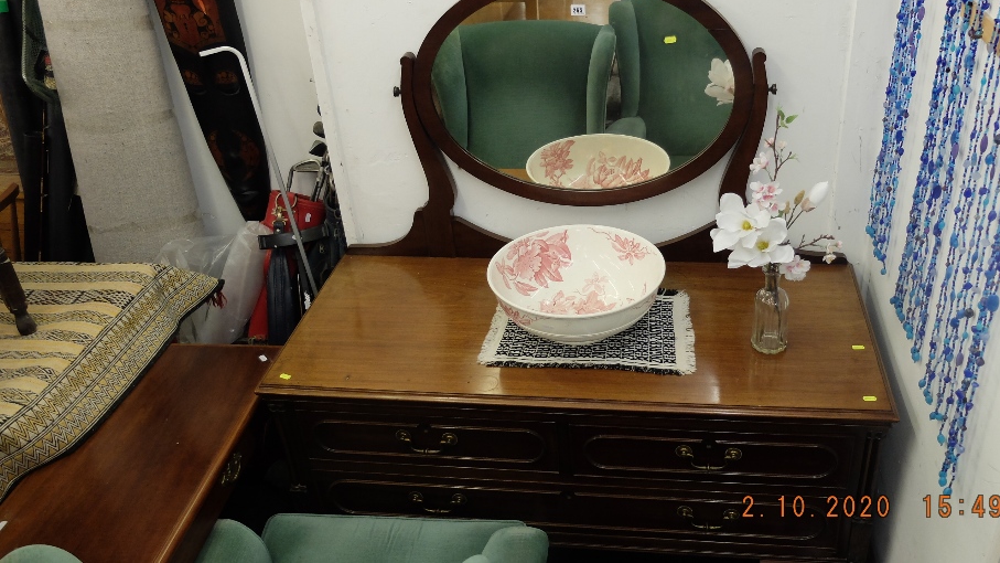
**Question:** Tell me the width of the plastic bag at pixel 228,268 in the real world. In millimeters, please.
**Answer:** 308

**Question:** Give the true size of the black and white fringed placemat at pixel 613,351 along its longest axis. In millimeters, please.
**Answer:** 426

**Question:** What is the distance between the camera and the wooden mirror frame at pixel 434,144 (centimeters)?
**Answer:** 263.9

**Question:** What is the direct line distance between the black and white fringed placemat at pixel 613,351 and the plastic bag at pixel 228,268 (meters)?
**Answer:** 1.086

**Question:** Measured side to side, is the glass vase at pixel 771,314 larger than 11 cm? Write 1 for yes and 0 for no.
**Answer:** 0

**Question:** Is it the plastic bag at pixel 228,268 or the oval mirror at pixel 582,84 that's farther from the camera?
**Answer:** plastic bag

